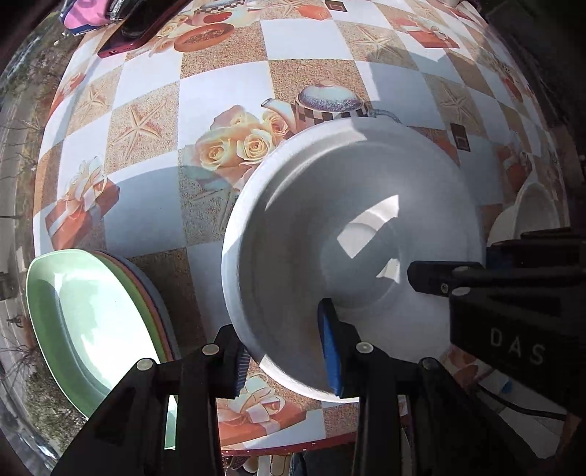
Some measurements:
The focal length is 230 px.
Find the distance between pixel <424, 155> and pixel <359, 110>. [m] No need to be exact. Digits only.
0.05
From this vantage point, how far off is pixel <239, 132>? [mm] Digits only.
112
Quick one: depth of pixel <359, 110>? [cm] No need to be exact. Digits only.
11
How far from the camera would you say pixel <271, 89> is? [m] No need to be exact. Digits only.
0.11
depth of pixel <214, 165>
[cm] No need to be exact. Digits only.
11
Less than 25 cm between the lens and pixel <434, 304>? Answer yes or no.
yes
